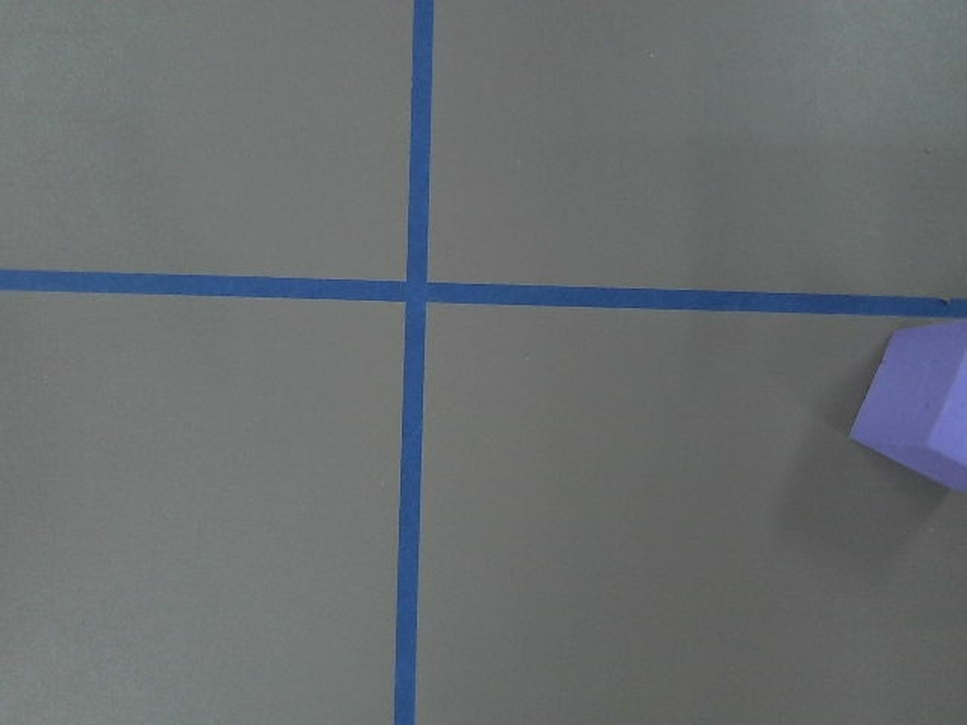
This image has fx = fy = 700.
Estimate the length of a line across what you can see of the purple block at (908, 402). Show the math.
Physical size ≈ 6.6 cm
Edges: (908, 330), (908, 465)
Size in the image = 465 - 330 = 135 px
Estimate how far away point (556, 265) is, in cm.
34.6
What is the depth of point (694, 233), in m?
0.35
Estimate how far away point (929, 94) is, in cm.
35.5
